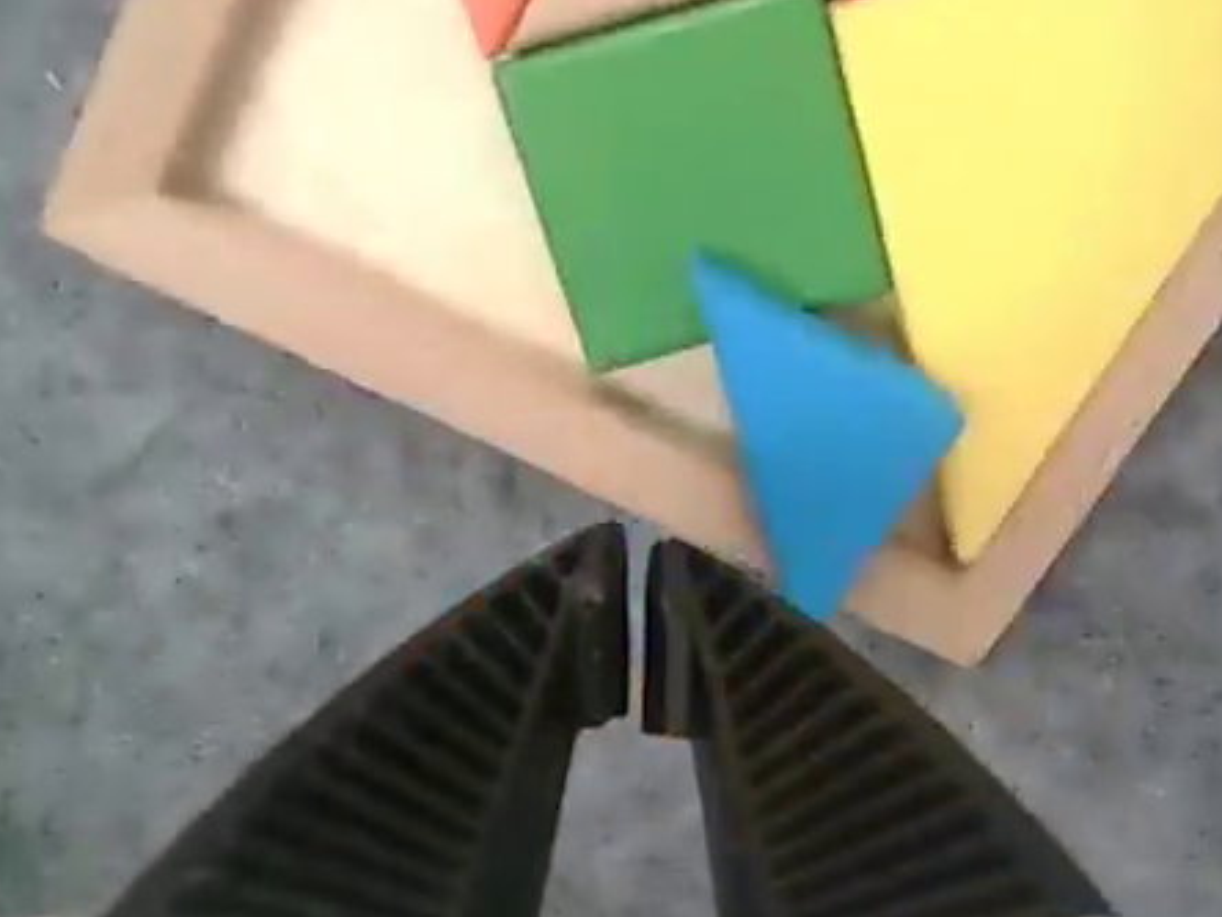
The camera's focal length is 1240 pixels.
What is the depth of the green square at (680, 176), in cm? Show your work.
Real size ≈ 3.4 cm
Edge pixels: (541, 214), (855, 130)
Size in pixels = √((855 − 541)² + (214 − 130)²) = 325 px
Depth = focal length × real size / size in pixels = 1240 × 3.4 / 325 = 13.0 cm
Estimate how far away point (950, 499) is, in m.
0.148
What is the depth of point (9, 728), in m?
0.159
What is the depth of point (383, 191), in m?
0.138
